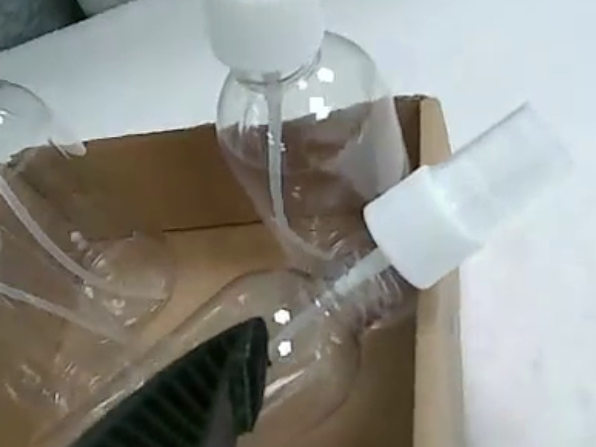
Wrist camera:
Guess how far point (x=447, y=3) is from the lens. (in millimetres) About 298 mm
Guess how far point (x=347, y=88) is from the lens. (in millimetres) About 149 mm
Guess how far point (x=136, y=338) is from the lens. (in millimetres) About 251 mm
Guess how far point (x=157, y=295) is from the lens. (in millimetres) About 257 mm
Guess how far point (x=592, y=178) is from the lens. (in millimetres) About 229 mm
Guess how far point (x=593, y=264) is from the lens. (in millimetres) About 212 mm
